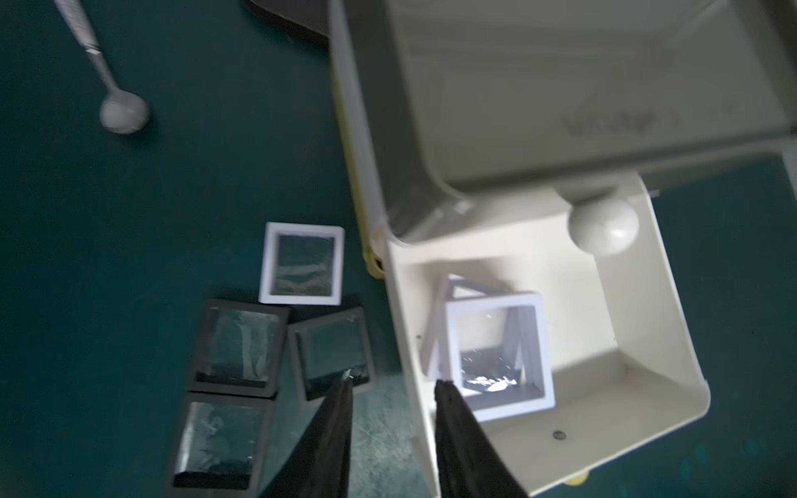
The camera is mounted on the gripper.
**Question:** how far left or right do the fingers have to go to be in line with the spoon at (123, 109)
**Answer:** Left 9.7 in.

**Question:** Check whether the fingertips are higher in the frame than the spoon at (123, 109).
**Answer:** No.

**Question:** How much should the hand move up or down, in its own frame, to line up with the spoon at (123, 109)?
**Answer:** Up 2.9 in.

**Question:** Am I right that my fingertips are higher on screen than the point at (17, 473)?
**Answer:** Yes.

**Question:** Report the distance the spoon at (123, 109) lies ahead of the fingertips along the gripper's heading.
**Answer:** 8.4 in.

